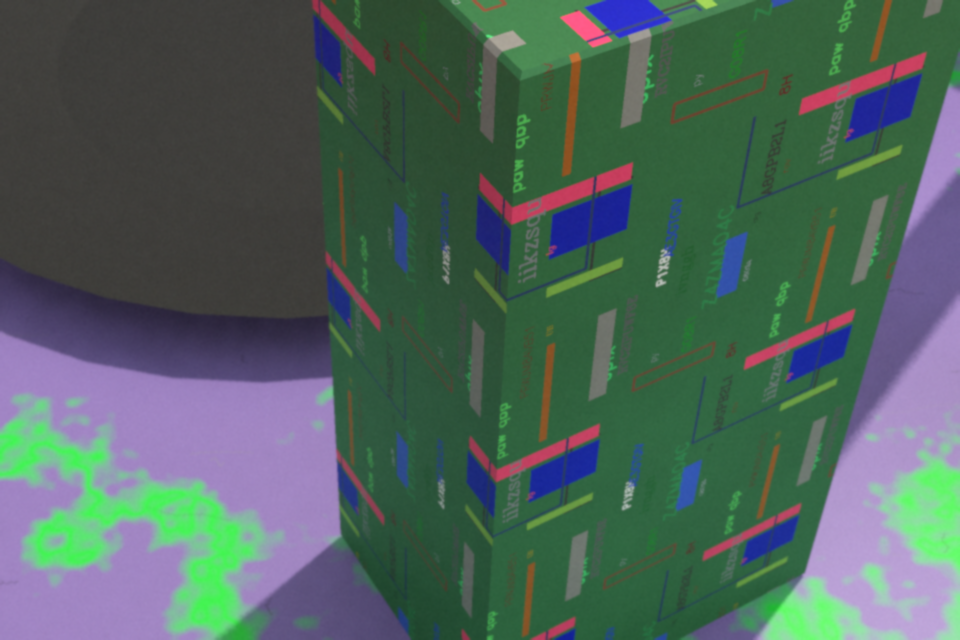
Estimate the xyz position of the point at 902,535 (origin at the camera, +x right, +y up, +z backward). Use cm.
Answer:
(10.1, -5.2, -37.7)

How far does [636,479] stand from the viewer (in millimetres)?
297

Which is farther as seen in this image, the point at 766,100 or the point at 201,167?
the point at 201,167

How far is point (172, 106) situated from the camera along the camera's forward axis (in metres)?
0.481

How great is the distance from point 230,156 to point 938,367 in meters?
0.210

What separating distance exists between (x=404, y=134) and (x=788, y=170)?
2.50 inches

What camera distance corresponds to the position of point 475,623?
0.308 metres

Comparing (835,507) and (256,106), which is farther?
(256,106)

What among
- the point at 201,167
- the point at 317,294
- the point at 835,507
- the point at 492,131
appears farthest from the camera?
the point at 201,167

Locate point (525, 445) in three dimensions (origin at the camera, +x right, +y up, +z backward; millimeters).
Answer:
(8, -21, -269)

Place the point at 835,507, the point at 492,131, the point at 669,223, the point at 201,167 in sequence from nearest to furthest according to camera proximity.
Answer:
1. the point at 492,131
2. the point at 669,223
3. the point at 835,507
4. the point at 201,167

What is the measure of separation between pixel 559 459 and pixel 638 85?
79 mm

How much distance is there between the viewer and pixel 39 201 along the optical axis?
0.435m

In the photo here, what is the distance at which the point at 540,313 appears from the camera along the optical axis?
24.8 cm

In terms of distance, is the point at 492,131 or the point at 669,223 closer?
the point at 492,131

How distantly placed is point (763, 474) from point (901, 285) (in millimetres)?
136

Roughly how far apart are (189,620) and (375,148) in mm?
139

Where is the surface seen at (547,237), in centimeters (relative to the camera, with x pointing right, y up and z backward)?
(1.0, 1.2, -23.7)

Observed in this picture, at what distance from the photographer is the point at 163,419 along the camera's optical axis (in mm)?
396

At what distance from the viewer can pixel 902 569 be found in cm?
37.0

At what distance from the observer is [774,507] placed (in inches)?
13.24

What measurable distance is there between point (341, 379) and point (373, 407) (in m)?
0.015

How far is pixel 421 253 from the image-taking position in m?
0.265
